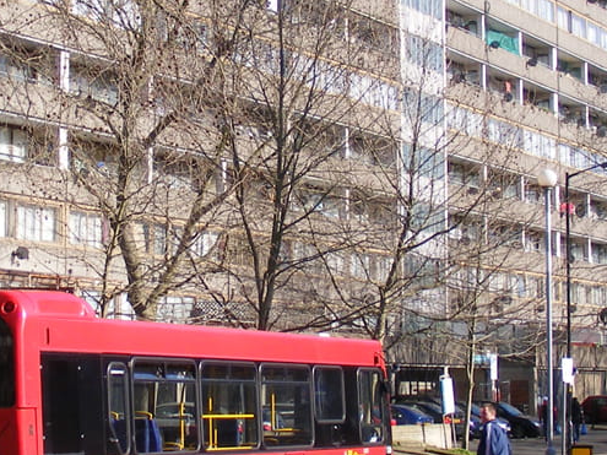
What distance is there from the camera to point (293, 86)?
28644 mm

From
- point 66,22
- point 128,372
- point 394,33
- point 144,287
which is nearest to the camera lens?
point 128,372

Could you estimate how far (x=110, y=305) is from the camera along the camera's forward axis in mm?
43050

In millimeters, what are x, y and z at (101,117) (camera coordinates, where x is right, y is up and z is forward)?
(-3781, 2064, 27063)

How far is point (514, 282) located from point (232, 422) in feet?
119

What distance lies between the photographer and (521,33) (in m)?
78.7

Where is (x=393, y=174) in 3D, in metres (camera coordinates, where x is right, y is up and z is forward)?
(2.03, 1.20, 33.44)

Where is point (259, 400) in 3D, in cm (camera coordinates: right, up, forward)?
(-52, -203, 1711)

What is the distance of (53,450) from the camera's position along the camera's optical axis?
43.9 ft

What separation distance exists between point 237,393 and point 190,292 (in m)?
28.0

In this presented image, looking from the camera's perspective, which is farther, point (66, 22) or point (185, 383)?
point (66, 22)

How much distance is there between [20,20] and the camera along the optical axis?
2969 cm

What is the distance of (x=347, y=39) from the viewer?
29.5 metres

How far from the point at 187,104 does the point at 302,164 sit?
4.74 m

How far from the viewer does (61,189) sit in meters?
31.9

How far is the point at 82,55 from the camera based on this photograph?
1062 inches

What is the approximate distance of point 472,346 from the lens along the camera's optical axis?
125 ft

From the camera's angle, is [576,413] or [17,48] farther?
[576,413]

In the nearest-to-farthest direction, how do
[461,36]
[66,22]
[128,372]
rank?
1. [128,372]
2. [66,22]
3. [461,36]

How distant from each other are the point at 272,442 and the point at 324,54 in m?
13.3

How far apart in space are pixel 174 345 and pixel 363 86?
19.9 metres

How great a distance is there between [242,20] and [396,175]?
7052 mm

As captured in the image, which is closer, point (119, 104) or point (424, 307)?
point (119, 104)
